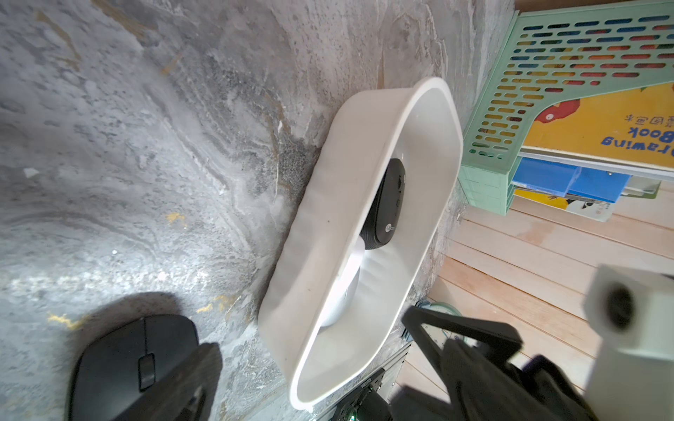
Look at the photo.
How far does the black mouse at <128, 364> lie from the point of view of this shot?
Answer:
4.7 in.
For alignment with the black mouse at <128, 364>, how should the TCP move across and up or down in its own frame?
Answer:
4.0 in to the left, then 1.1 in down.
